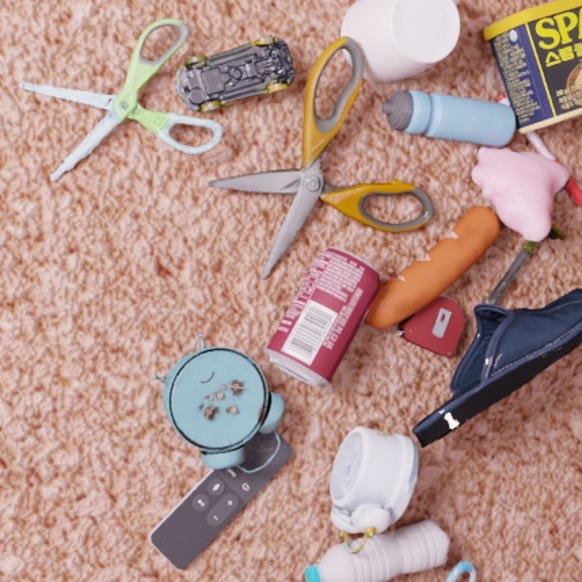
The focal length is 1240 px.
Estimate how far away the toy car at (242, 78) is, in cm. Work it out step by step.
Edge pixels: (177, 93), (291, 58)
Actual span ≈ 10.3 cm
Span in the image = sqrt((291 - 177)^2 + (93 - 58)^2) = 119 px
Distance from the camera = focal length * actual span / span in the image = 1240 * 10.3 / 119 = 107.3 cm
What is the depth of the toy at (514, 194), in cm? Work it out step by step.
Edge pixels: (471, 172), (553, 202)
Actual span ≈ 8.2 cm
Span in the image = sqrt((553 - 471)^2 + (202 - 172)^2) = 87 px
Distance from the camera = focal length * actual span / span in the image = 1240 * 8.2 / 87 = 116.9 cm
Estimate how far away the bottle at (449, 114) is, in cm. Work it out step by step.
Edge pixels: (382, 107), (515, 128)
Actual span ≈ 12.4 cm
Span in the image = sqrt((515 - 382)^2 + (128 - 107)^2) = 135 px
Distance from the camera = focal length * actual span / span in the image = 1240 * 12.4 / 135 = 113.9 cm
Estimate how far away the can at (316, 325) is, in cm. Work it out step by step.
Edge pixels: (355, 256), (290, 374)
Actual span ≈ 11.8 cm
Span in the image = sqrt((355 - 290)^2 + (374 - 256)^2) = 135 px
Distance from the camera = focal length * actual span / span in the image = 1240 * 11.8 / 135 = 108.4 cm
